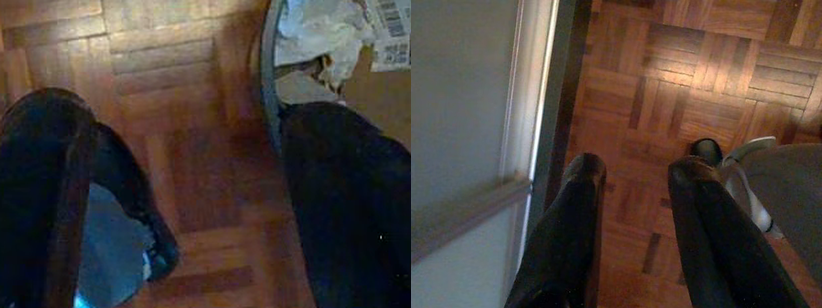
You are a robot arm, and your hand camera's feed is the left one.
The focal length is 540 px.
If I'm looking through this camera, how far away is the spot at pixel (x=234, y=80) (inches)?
Approximately 24.6 inches

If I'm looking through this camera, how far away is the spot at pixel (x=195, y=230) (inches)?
Approximately 26.0 inches

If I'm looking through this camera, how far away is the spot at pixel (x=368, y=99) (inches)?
Approximately 21.8 inches

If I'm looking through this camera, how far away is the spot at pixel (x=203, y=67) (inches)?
Approximately 24.5 inches

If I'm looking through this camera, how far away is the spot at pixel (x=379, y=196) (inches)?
Approximately 2.8 inches

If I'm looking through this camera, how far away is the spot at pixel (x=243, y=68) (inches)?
Approximately 24.6 inches

